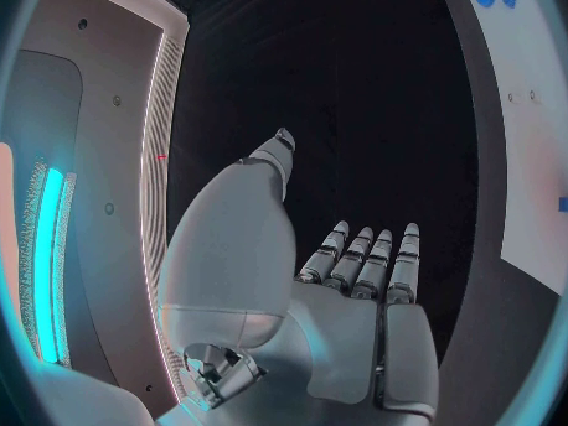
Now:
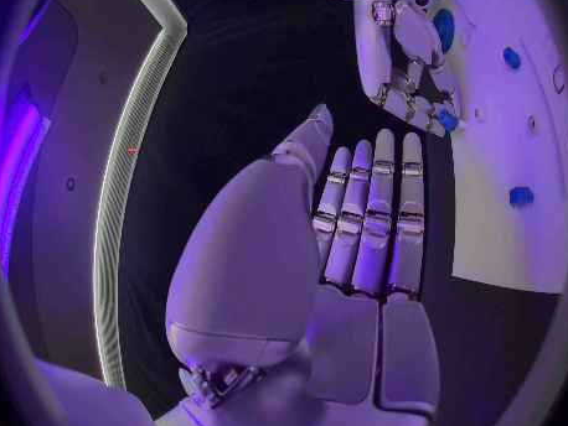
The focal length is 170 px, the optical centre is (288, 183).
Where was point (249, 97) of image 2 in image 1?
[268, 72]
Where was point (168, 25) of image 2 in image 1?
[168, 25]
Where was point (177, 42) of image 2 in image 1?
[182, 38]
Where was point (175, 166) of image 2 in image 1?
[206, 160]
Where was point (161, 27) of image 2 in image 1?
[162, 30]
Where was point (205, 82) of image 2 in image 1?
[219, 69]
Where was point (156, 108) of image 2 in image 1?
[176, 108]
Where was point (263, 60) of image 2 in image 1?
[275, 29]
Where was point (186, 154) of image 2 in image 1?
[215, 145]
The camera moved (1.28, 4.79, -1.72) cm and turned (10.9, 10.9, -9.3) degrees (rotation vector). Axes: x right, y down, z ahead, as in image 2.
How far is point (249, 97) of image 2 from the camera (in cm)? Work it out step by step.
Same point in image 1: (268, 72)
Lens distortion: too large to triangulate
Depth by eye ≈ 82.2 cm
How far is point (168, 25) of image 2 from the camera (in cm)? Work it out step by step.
Same point in image 1: (168, 25)
Lens distortion: too large to triangulate
Depth by eye ≈ 102.5 cm
